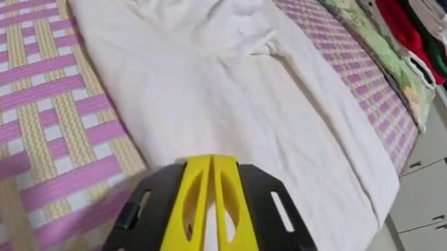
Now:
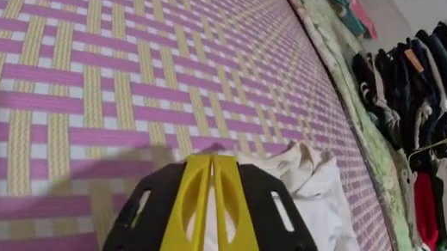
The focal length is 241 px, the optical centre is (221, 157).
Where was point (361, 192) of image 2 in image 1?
[302, 3]
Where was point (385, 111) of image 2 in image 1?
out of view
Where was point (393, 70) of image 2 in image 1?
out of view
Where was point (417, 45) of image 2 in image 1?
out of view
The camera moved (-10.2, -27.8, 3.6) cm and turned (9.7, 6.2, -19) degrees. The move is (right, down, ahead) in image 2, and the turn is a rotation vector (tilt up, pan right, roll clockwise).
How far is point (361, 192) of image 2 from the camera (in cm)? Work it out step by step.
Match in image 1: (302, 3)
Lens distortion: too large to triangulate
Estimated depth ≈ 50.1 cm
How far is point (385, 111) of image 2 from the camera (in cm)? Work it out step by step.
Match in image 1: out of view, so can't triangulate
Estimated depth ≈ 65.6 cm
